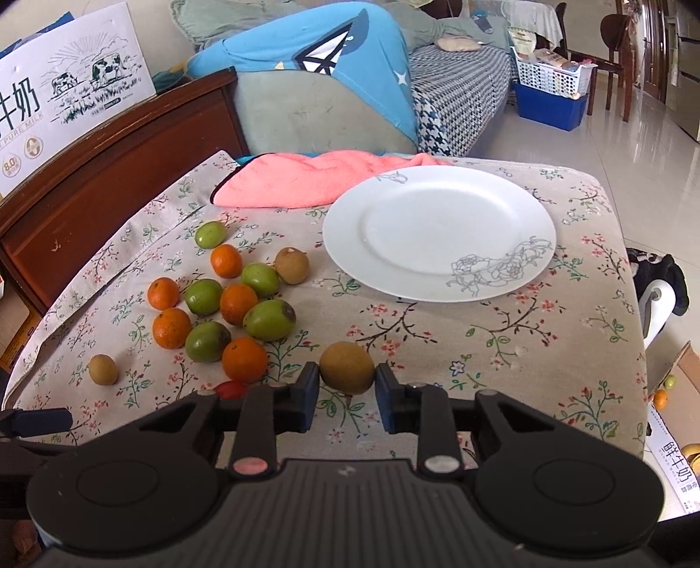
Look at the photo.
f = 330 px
Question: camera to the point at (376, 233) distance pls
Use centimeters. Digits only.
Answer: 28.7

Question: Can you measure the point at (566, 482) to the point at (282, 67) in centimeters? Digits only.
Answer: 56.0

Question: Find the depth of the point at (276, 530). Use centimeters. Digits only.
Answer: 4.0

Question: Could you tell me how far apart the point at (537, 359) and the point at (406, 247) really are in centimeters? Digits only.
Answer: 14.0

Question: Depth of the point at (566, 482) from the viewer in centimeters? Digits only.
Answer: 4.4

